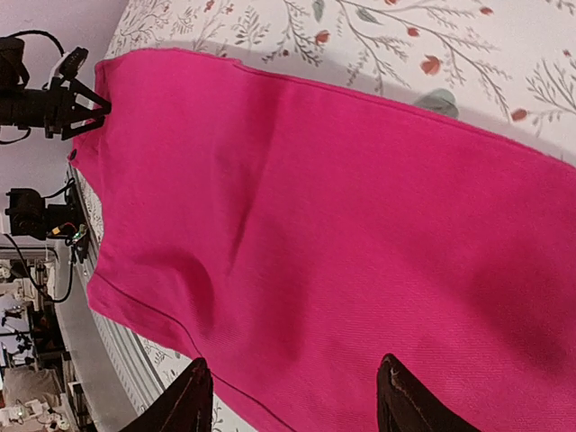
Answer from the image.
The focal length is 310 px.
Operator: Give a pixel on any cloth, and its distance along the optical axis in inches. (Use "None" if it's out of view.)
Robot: (342, 198), 6.3 inches
